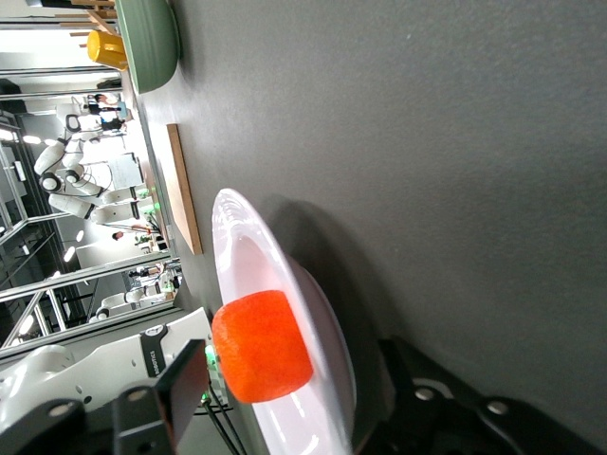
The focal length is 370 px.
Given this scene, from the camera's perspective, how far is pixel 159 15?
1.274 feet

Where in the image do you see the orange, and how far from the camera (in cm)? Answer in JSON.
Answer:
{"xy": [261, 346], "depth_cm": 19.8}

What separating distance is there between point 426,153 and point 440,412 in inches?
2.98

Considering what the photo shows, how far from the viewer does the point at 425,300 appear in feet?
0.42

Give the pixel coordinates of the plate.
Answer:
(247, 238)

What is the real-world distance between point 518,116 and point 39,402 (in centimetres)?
83.6

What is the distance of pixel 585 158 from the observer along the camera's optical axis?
0.07 meters

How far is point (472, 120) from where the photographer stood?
0.311ft

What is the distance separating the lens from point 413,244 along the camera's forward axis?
5.00 inches

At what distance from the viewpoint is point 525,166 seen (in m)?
0.09

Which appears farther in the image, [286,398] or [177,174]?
[177,174]

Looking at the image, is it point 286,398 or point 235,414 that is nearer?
point 286,398

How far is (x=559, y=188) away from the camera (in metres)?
0.08

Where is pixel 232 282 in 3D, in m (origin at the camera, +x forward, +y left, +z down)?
(0.287, 0.057, 0.042)

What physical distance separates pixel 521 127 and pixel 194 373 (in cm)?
13.4

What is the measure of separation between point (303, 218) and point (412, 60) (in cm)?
11.4

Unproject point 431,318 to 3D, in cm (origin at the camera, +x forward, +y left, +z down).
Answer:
(12.7, -4.3, 3.1)

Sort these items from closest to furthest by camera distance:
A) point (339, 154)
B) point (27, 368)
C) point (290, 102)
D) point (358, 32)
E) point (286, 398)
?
point (358, 32), point (339, 154), point (290, 102), point (286, 398), point (27, 368)

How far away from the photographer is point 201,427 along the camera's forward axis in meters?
0.79
